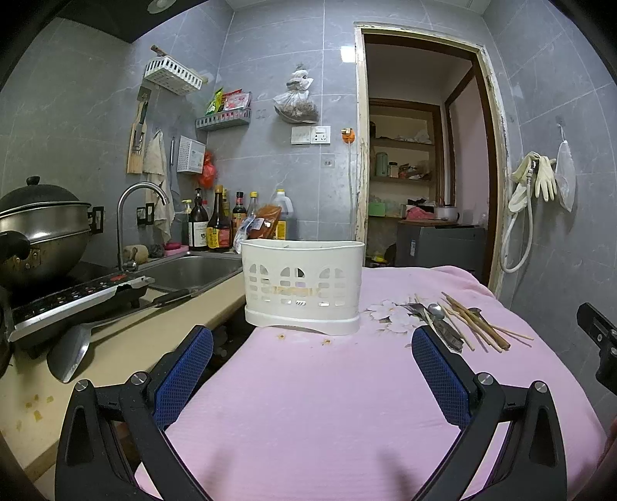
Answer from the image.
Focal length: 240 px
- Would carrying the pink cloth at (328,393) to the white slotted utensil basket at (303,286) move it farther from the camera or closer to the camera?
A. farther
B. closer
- A.
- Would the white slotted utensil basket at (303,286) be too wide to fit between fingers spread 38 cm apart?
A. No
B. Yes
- A.
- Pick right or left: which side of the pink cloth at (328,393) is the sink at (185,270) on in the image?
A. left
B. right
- A.
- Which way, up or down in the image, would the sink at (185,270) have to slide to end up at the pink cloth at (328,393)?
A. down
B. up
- A.
